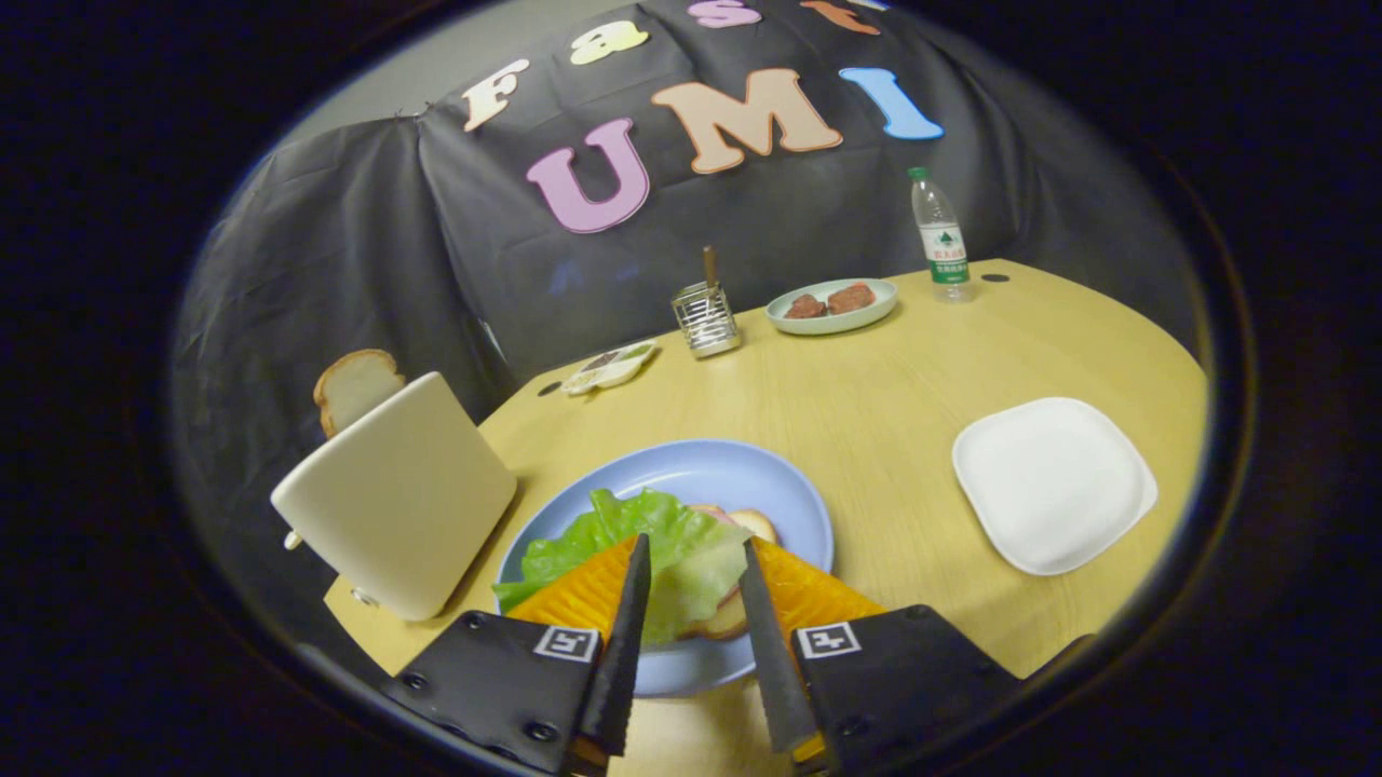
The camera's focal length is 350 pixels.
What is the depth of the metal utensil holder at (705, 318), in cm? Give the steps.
Physical span ≈ 8.1 cm
Opposite edges: (680, 328), (730, 310)
Span in pixels = √((730 − 680)² + (328 − 310)²) = 53 px
Distance from the camera = focal length × physical span / span in pixels = 350 × 8.1 / 53 = 53.5 cm
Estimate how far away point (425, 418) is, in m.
0.244
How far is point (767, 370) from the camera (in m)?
0.420
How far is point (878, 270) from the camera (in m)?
0.710
